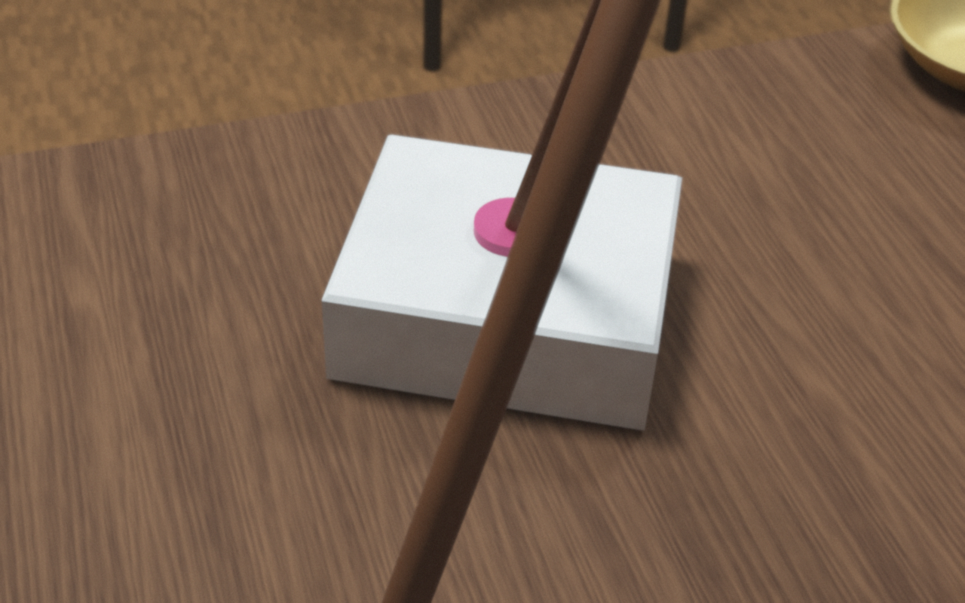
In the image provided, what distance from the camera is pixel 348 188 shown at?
2.045 ft

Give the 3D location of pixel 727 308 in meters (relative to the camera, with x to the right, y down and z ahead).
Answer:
(0.101, 0.003, 0.575)

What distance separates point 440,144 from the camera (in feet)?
1.887

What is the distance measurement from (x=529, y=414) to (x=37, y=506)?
18.0cm

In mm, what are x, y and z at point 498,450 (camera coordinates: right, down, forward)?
(6, 55, 514)

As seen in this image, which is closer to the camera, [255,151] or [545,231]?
[545,231]

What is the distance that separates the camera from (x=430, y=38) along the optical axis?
2076 mm

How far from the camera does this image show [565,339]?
1.631 ft

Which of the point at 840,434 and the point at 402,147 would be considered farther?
the point at 402,147

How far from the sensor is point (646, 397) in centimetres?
50.9

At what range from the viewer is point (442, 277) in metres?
0.516

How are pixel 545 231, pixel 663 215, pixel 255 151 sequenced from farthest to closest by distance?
pixel 255 151 > pixel 663 215 > pixel 545 231

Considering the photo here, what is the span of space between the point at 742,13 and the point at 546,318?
1.875m

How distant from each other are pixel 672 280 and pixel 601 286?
80mm

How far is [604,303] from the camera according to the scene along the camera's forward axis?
509mm

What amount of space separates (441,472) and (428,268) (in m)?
0.306

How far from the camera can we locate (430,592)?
0.228m

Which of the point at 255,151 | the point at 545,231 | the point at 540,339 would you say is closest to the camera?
the point at 545,231

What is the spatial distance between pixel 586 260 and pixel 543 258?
12.87 inches

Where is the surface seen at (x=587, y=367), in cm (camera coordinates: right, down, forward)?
(3.8, 2.4, 50.5)

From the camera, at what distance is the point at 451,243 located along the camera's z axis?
53.0 centimetres

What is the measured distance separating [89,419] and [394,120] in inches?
8.63
